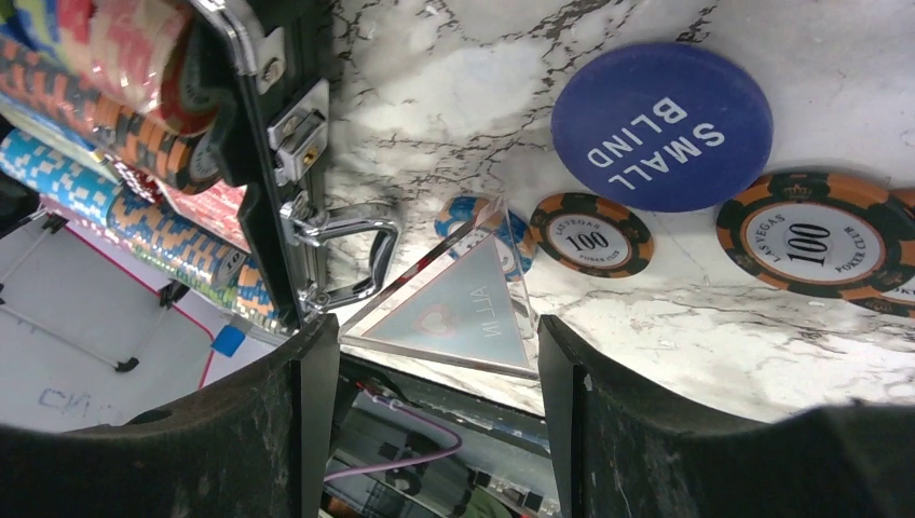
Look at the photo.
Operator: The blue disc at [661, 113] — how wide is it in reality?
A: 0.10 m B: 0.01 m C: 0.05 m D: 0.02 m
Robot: C
